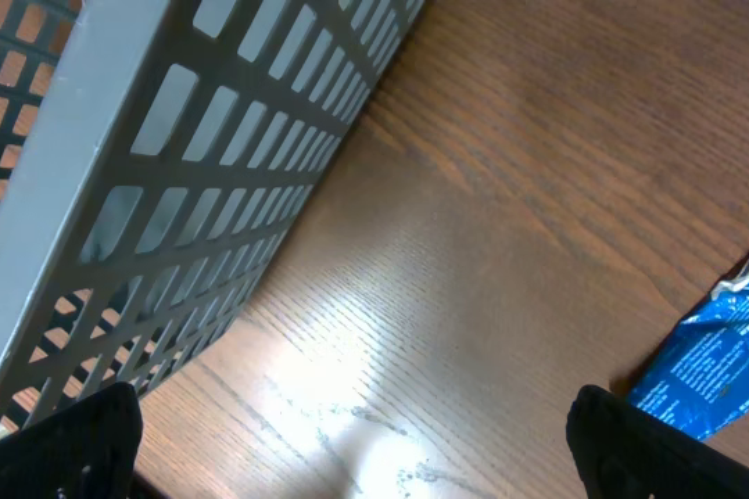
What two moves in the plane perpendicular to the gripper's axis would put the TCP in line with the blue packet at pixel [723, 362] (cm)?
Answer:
22.9 cm right, then 11.0 cm down
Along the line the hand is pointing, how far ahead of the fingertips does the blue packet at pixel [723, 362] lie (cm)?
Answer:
14.6 cm
